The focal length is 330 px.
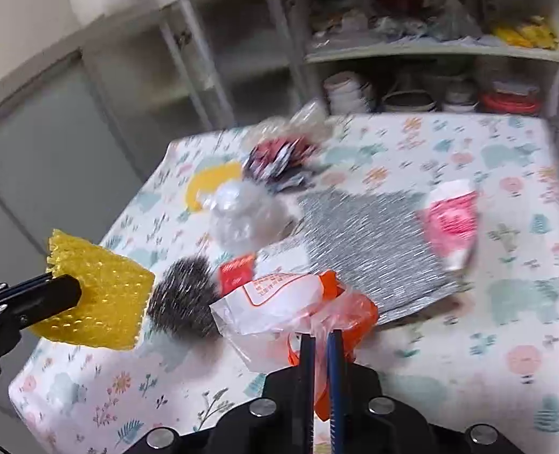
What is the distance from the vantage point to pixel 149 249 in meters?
0.347

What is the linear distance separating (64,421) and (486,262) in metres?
0.379

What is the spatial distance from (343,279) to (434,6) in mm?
1022

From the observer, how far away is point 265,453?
0.065 metres

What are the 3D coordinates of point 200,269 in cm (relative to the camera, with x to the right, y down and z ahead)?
(-6.3, 3.2, 25.7)

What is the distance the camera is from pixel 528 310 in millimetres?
167

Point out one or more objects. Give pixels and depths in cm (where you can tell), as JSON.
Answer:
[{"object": "clear crumpled bag", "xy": [242, 219]}, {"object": "floral tablecloth", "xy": [480, 364], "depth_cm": 15.8}, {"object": "silver cloth", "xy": [367, 235], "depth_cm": 22.1}, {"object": "pink packet", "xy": [453, 219], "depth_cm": 21.3}, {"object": "steel wool ball", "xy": [183, 300], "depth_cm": 22.4}]

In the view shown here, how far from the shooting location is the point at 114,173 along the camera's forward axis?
32.06 inches

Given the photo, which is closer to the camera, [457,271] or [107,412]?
[457,271]

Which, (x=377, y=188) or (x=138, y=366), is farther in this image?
(x=377, y=188)

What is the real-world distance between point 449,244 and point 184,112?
103.2 cm

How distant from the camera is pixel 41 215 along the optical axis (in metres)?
0.620

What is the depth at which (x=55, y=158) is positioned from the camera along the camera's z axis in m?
0.644

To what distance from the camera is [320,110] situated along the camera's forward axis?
365 mm

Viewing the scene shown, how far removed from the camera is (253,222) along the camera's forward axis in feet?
0.872

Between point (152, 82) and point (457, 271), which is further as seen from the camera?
point (152, 82)

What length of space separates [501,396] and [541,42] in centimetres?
98.6

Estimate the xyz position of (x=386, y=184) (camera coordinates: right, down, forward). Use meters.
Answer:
(0.100, -0.042, 0.301)
